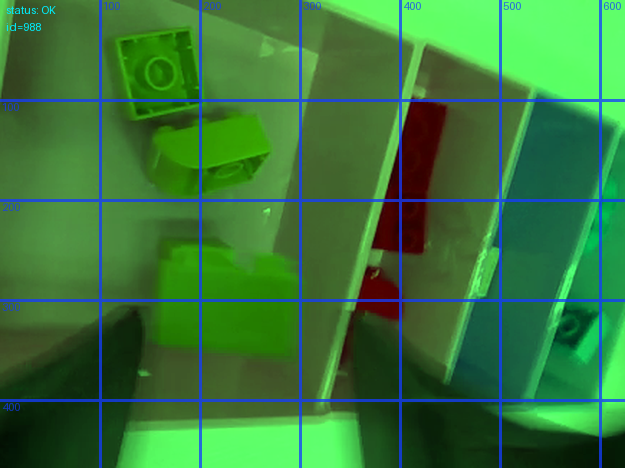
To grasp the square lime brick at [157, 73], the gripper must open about 3.1 cm.
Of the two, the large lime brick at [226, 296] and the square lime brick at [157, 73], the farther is the square lime brick.
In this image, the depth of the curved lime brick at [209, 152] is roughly 23.2 cm.
